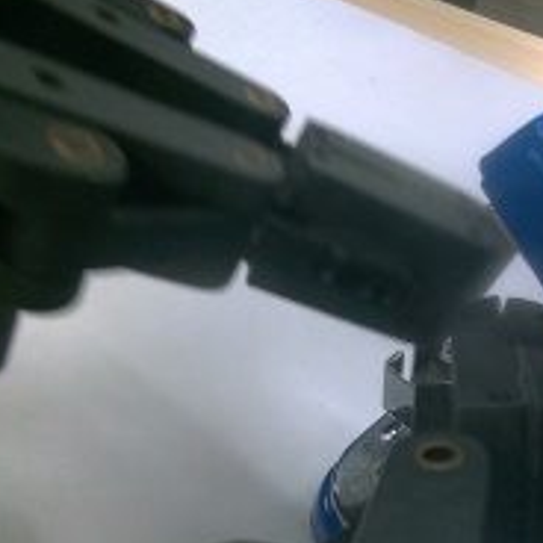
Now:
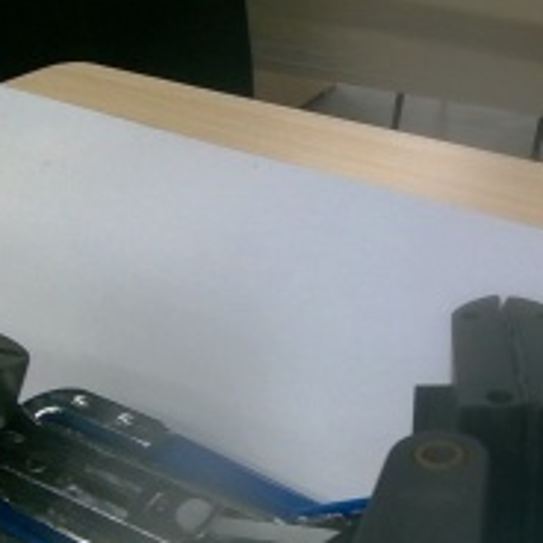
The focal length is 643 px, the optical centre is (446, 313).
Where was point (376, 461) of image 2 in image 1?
out of view
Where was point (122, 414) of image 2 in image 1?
out of view
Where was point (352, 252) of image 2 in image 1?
out of view
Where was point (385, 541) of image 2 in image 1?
on the gripper
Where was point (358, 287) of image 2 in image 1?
out of view
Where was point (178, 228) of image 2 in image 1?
hidden
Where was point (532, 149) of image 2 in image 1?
out of view
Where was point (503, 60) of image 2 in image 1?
out of view
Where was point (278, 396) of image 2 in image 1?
out of view
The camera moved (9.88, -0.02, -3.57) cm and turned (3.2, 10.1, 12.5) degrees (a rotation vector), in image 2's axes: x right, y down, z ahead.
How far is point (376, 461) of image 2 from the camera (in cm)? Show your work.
Match in image 1: out of view, so can't triangulate
Depth ≈ 19.4 cm
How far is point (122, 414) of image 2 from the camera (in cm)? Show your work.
Match in image 1: out of view, so can't triangulate
Depth ≈ 18.4 cm
